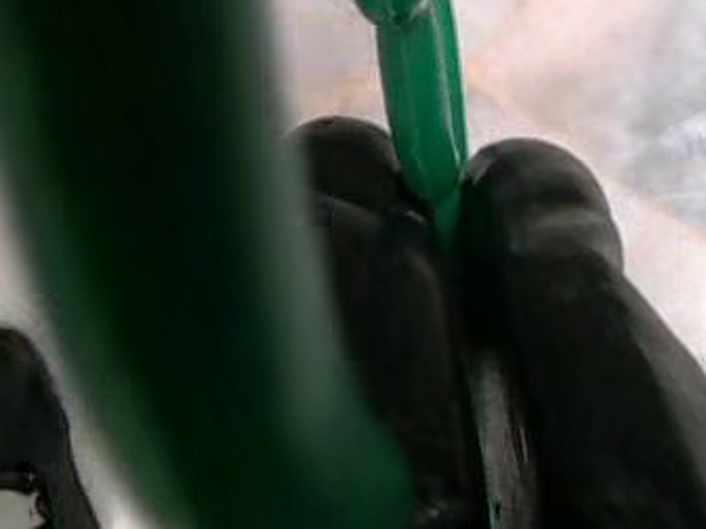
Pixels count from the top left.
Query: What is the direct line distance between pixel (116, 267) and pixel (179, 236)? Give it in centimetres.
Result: Pixel (116, 267) and pixel (179, 236) are 0.7 cm apart.
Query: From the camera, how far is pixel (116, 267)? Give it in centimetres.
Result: From the viewpoint of this photo, pixel (116, 267) is 8.0 cm away.
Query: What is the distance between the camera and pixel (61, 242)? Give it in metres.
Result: In camera coordinates, pixel (61, 242) has a depth of 0.082 m.
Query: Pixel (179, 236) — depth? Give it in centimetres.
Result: In camera coordinates, pixel (179, 236) has a depth of 7.9 cm.
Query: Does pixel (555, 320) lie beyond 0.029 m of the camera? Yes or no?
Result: yes
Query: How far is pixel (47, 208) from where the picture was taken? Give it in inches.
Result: The depth of pixel (47, 208) is 3.2 in.
